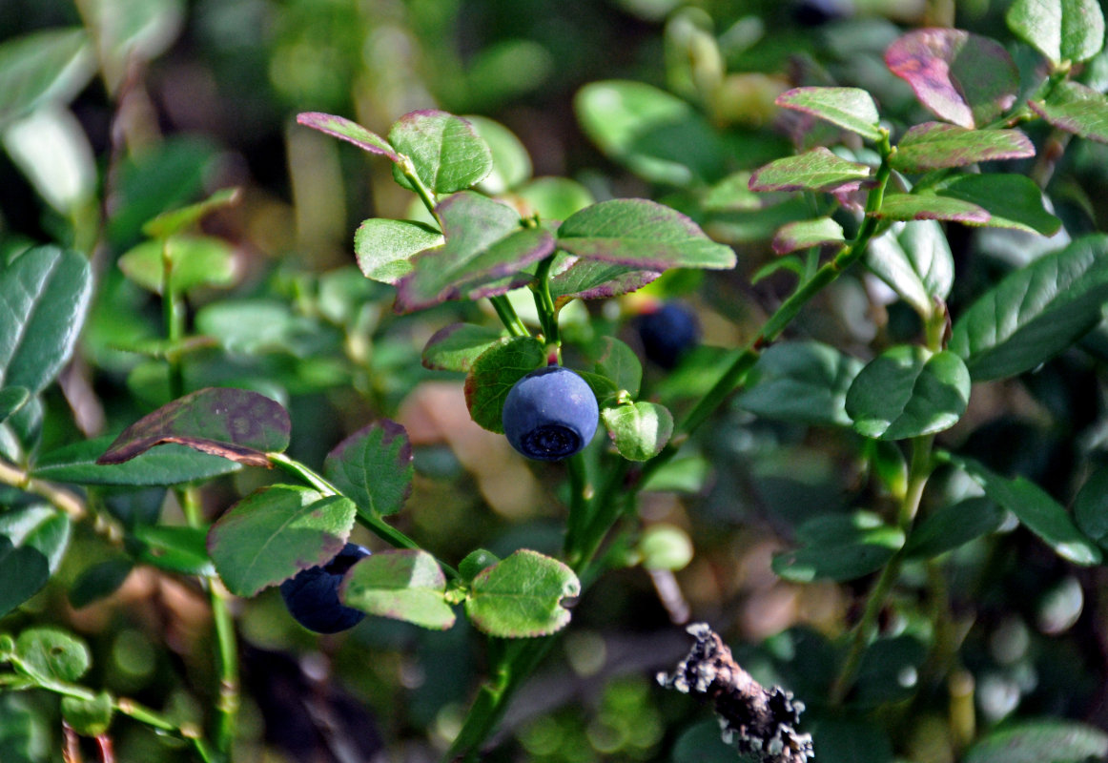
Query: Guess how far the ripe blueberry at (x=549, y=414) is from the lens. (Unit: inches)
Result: Looking through the camera, the ripe blueberry at (x=549, y=414) is about 4.4 in away.
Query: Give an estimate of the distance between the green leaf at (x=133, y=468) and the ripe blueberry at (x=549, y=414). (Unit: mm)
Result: The actual distance between the green leaf at (x=133, y=468) and the ripe blueberry at (x=549, y=414) is close to 44 mm.
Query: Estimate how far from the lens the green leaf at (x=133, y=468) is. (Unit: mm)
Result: From where the picture was taken, the green leaf at (x=133, y=468) is about 130 mm away.
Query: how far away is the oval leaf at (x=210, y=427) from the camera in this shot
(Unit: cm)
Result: The oval leaf at (x=210, y=427) sits 11.8 cm from the camera.
